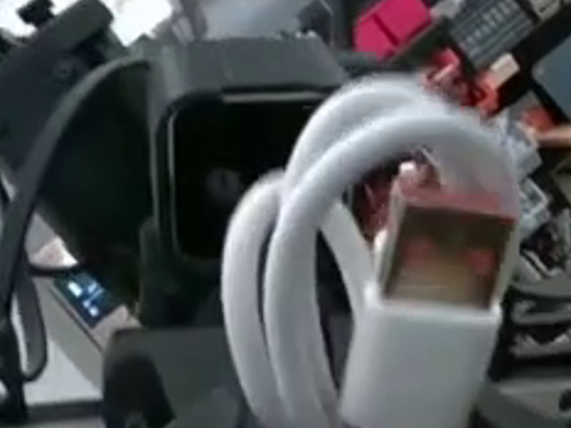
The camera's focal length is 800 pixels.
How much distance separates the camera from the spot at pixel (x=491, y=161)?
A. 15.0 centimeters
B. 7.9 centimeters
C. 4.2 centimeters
B
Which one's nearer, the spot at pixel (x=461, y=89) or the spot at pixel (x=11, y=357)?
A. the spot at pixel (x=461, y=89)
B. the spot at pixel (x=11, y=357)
B
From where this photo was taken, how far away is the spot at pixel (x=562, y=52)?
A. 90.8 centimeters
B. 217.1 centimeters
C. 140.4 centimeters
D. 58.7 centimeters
B
